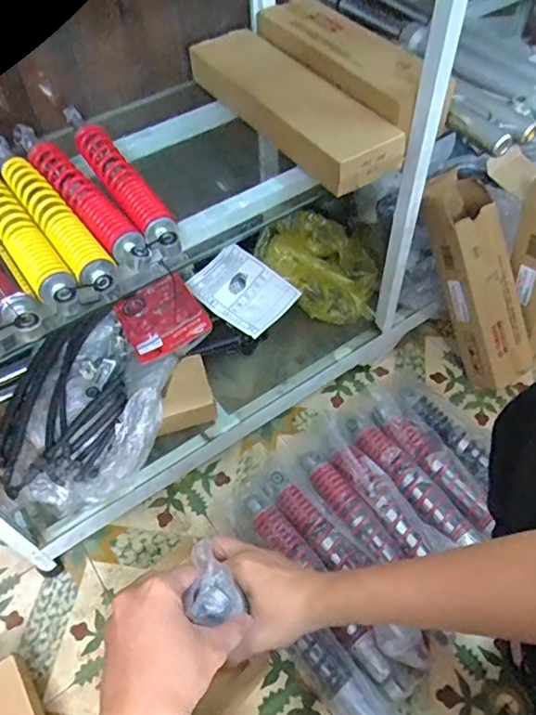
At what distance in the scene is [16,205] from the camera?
2.161ft

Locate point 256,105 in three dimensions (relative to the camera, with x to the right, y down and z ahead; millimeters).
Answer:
(-16, -350, 750)

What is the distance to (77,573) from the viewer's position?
2.940 feet

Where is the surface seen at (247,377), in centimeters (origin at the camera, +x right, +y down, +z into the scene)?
(-4.1, 3.9, 106.7)

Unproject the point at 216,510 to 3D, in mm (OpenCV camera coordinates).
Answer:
(-89, 265, 939)

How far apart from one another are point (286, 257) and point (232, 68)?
36.8cm

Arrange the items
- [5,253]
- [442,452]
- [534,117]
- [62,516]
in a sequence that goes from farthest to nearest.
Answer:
[442,452], [62,516], [534,117], [5,253]

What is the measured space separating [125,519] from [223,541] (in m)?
0.48

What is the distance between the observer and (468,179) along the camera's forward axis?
97.1 cm

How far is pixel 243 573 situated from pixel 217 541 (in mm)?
53

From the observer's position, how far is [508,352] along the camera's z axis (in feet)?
3.33

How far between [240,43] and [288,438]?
67.6 cm

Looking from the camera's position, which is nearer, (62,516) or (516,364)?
(62,516)

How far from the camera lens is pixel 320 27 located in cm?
82.4

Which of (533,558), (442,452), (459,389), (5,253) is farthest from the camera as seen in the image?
(459,389)

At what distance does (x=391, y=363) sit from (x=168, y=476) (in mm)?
504

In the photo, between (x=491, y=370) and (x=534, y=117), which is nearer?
(x=534, y=117)

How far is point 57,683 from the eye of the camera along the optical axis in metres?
0.79

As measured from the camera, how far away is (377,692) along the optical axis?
75.5cm

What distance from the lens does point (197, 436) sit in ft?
3.03

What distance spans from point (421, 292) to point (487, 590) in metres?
0.78

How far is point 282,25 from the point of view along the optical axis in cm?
83.3
